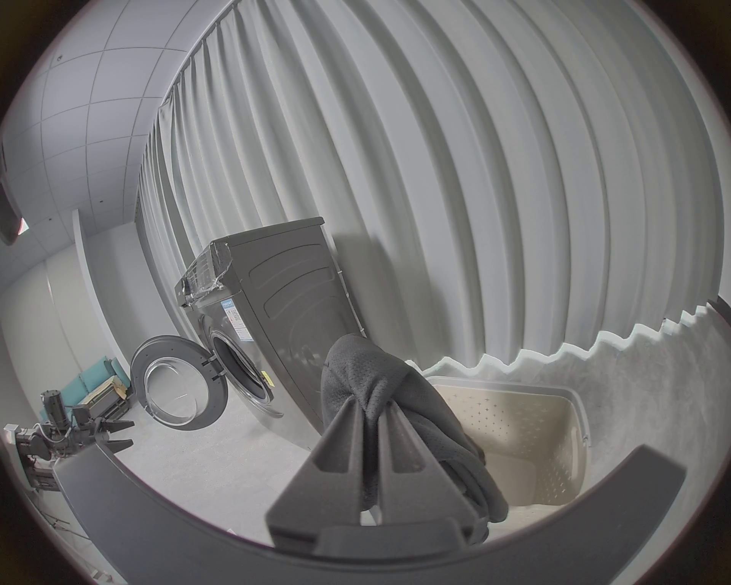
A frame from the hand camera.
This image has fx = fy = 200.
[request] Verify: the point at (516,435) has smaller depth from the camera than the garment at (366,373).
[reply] no
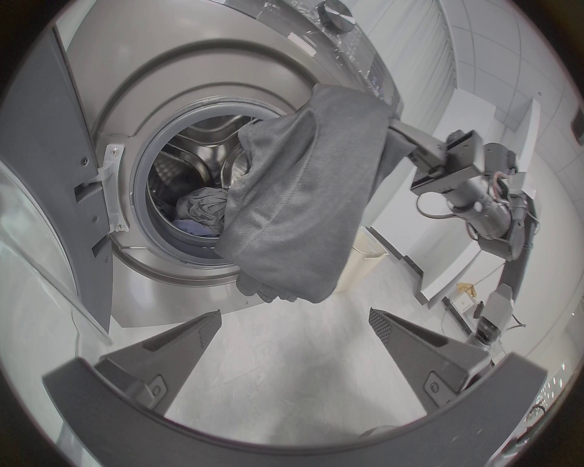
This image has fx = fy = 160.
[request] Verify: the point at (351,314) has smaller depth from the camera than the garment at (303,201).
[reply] no
